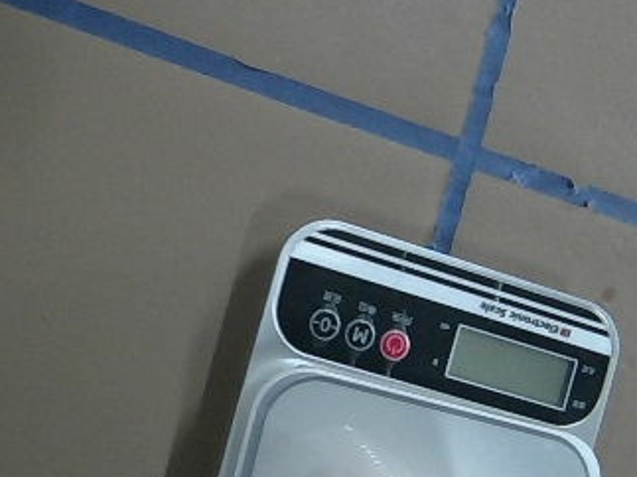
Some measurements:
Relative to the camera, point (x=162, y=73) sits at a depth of 34.9 centimeters.
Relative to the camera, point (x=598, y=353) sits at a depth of 38.5 centimeters.
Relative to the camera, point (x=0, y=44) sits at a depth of 33.0 centimeters.
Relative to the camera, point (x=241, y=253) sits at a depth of 35.8 centimeters.
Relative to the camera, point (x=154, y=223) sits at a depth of 34.7 centimeters.
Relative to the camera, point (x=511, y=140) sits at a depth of 39.5 centimeters.
